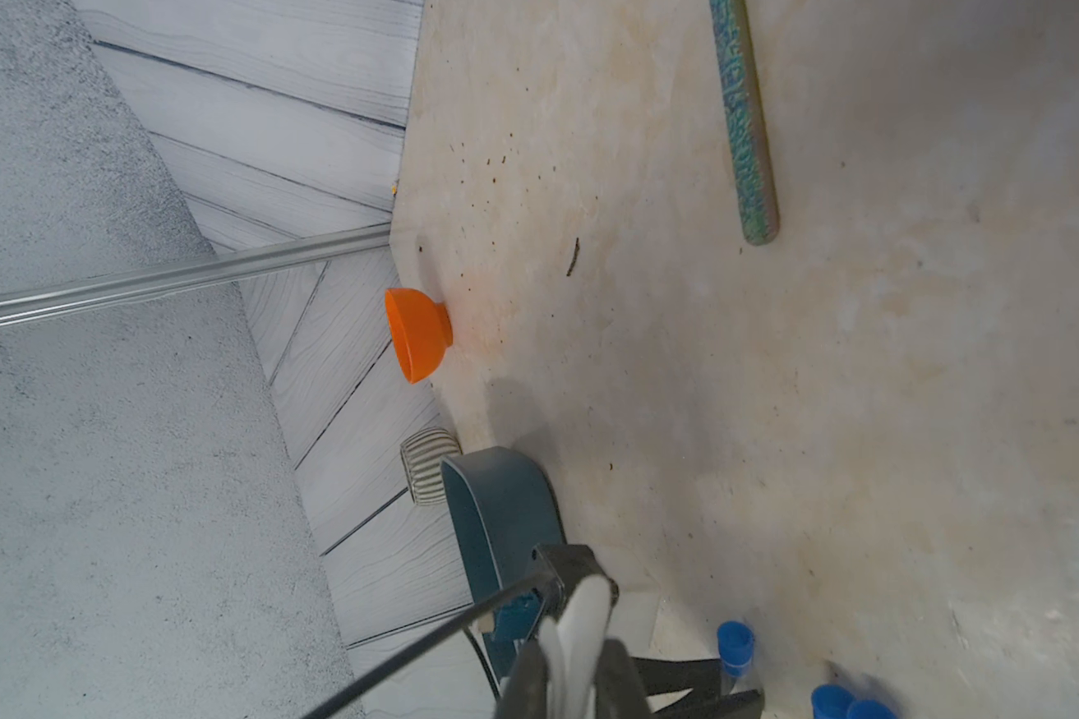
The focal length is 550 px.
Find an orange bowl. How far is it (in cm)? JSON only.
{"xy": [421, 322], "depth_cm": 61.3}
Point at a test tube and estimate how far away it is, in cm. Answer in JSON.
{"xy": [832, 699], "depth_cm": 21.3}
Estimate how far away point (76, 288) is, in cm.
70.4
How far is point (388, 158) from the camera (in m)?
0.706
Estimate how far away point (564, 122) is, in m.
0.300
